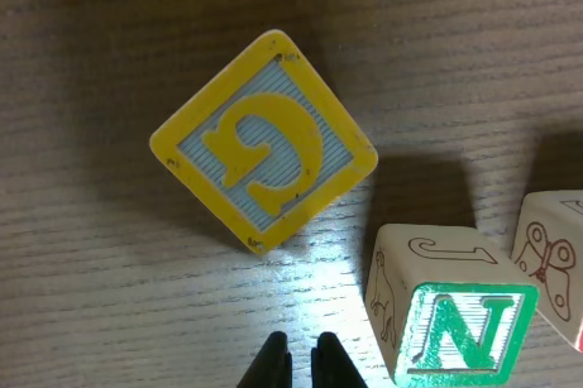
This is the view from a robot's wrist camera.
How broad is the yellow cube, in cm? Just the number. 3.0
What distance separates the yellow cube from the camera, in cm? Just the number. 7.2
